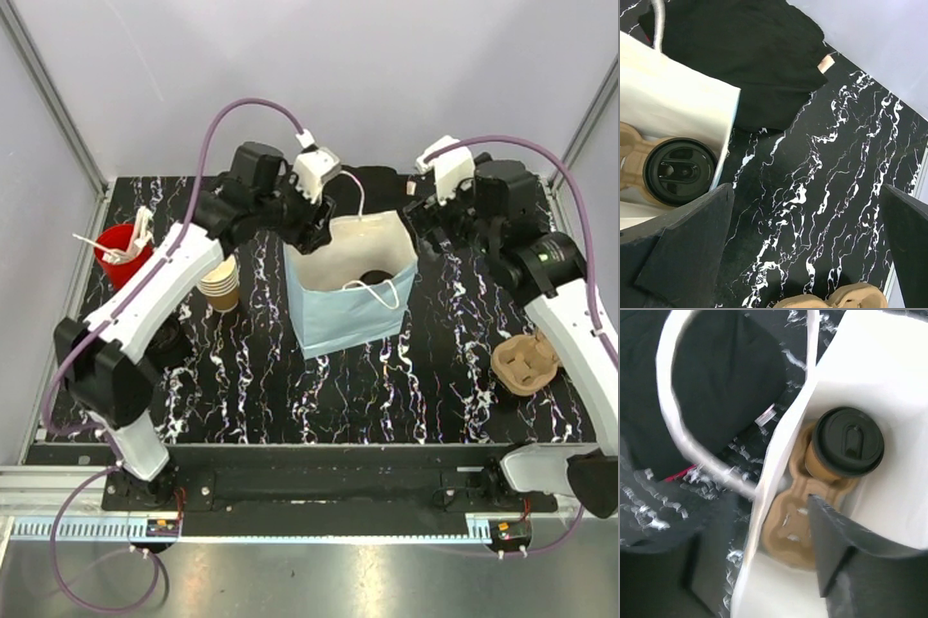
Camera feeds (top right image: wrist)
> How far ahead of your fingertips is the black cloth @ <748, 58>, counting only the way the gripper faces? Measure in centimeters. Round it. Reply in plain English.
Looking down the gripper's axis, the fingertips are behind the black cloth @ <748, 58> by 34 cm.
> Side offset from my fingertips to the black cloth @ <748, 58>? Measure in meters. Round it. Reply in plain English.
Taken left-right from the claw, the black cloth @ <748, 58> is located 0.10 m left.
